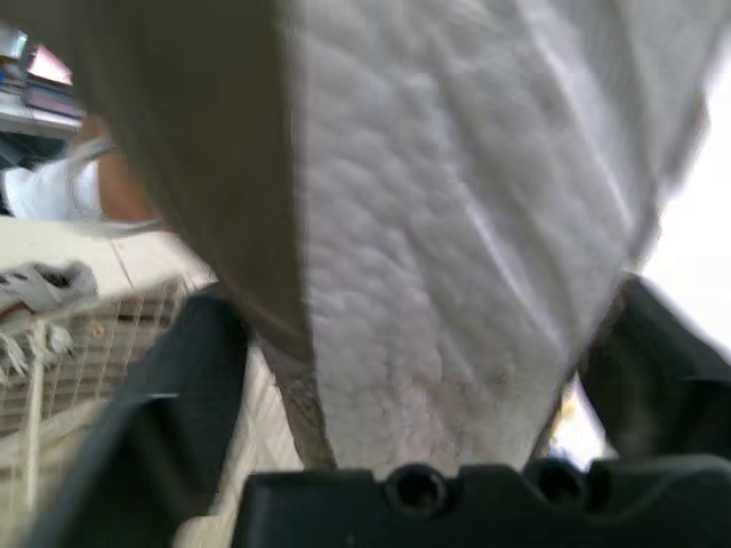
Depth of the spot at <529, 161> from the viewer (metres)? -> roughly 0.061m
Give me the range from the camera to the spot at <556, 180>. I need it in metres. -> roughly 0.063m
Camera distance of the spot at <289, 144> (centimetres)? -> roughly 6.1cm
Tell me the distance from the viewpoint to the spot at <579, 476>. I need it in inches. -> roughly 2.1in
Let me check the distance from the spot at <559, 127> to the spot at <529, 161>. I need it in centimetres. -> roughly 0.6cm
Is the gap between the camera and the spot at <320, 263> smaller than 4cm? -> no
